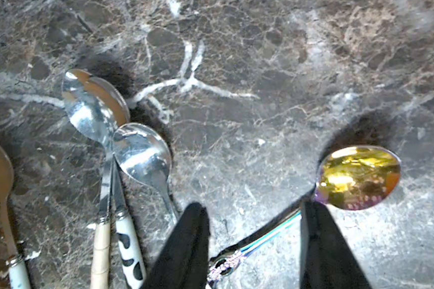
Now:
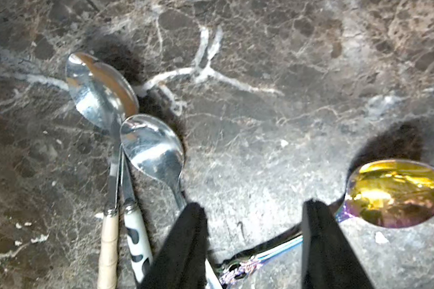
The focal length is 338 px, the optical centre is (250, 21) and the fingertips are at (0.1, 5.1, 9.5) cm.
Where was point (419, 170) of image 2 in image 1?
[374, 153]
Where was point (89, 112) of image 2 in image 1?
[82, 125]
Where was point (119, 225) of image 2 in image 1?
[111, 233]
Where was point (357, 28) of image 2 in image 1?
[319, 36]
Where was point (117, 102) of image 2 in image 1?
[109, 112]
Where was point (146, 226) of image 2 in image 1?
[136, 232]
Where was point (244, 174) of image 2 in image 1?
[226, 174]
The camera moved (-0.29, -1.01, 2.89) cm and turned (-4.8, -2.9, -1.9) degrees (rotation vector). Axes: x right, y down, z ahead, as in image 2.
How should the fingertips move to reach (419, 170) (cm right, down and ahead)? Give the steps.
In image 1: (374, 153)
Lens distortion: small
Corrected for the turn = (374, 153) rotated by (4.8, 2.9, 1.9) degrees = (386, 128)
Parallax in y = 128 − 170 = -42 px
Pixels from centre = 128 − 21 = 107 px
Depth = (focal length × move down − pixels from centre × move ahead) ÷ parallax = (338 × (-1.01) − 107 × 2.89) ÷ (-42) = (-341.38 − 309.23) ÷ (-42) = -650.61 ÷ (-42) = 15.5 cm
Right of the camera ≈ 7.8 cm
Down from the camera ≈ 6.4 cm
Offset = (right, down, depth) − fingertips = (7.8, 6.4, 15.5) − (0.1, 5.1, 9.5) = (7.7, 1.3, 6.0) cm
Between the fingers? no
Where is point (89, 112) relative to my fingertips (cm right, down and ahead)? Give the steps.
In image 1: (82, 125)
Lens distortion: small, but non-square pixels can throw off triangulation
Depth by eye ≈ 21.3 cm
Right of the camera ≈ -10.2 cm
Down from the camera ≈ 5.4 cm
Offset = (right, down, depth) − fingertips = (-10.2, 5.4, 21.3) − (0.1, 5.1, 9.5) = (-10.3, 0.3, 11.8) cm
Between the fingers? no
